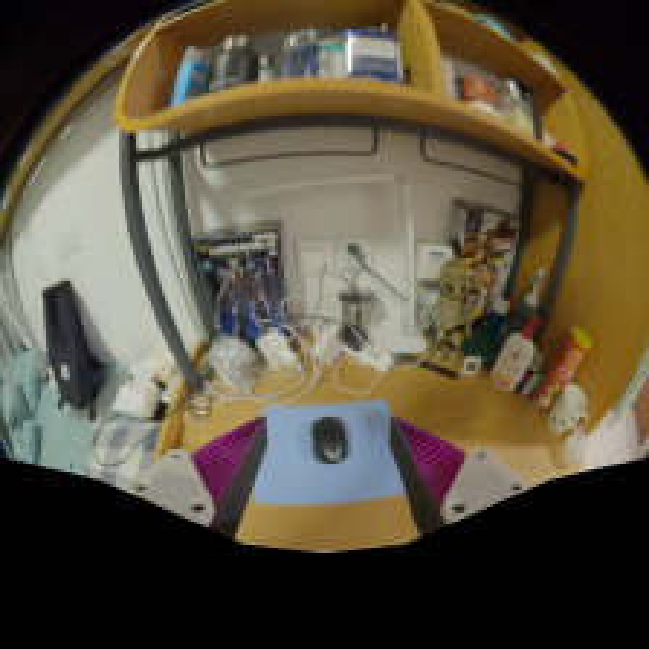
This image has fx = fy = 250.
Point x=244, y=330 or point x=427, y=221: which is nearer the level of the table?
point x=244, y=330

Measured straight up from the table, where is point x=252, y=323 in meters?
0.084

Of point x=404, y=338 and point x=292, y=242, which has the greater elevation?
point x=292, y=242

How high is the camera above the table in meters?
0.441

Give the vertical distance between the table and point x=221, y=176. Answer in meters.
0.431

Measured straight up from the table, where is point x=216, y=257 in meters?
0.263

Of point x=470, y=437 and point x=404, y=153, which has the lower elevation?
point x=470, y=437

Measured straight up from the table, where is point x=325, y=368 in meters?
0.000

